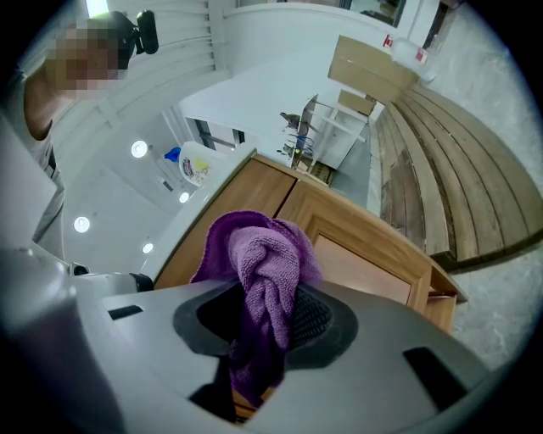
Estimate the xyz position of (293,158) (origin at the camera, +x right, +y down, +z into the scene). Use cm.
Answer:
(37.4, -82.4, 185.6)

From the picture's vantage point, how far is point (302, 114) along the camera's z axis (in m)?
1.149

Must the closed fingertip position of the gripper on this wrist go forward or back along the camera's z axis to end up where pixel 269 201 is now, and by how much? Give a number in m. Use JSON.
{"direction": "forward", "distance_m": 0.042}

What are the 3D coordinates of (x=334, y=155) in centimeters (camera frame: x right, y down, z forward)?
(110.8, -96.2, 191.1)

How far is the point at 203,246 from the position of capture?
12.3cm

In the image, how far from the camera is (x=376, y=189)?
665mm

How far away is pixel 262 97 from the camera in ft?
5.913

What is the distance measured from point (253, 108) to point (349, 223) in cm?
280.9

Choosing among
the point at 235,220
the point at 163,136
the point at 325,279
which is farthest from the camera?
the point at 163,136

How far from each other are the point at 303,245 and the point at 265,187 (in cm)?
8.6

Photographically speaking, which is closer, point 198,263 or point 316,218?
point 198,263

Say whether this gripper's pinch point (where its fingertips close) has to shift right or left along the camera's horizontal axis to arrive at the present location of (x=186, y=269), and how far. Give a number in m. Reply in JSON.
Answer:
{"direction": "left", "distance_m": 0.078}

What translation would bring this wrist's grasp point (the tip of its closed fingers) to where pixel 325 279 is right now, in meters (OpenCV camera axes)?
(0.068, 0.019, 0.015)

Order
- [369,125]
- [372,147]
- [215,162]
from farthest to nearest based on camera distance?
1. [369,125]
2. [372,147]
3. [215,162]

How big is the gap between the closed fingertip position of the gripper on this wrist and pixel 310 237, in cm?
6.4

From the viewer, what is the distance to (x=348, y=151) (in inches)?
67.46

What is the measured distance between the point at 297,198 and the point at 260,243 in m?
0.089

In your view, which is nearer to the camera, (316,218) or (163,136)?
(316,218)

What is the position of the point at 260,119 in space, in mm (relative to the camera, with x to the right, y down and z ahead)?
(-170, -1856, 2208)

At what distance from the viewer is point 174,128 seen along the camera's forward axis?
3111 mm

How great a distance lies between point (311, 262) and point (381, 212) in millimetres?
764

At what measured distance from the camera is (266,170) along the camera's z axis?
167 millimetres

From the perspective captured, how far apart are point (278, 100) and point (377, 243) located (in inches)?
98.16

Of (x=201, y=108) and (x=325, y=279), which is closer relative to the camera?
(x=325, y=279)

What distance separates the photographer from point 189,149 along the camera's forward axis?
21.3cm

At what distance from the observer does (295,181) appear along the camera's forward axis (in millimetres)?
163

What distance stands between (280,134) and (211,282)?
108.22 inches
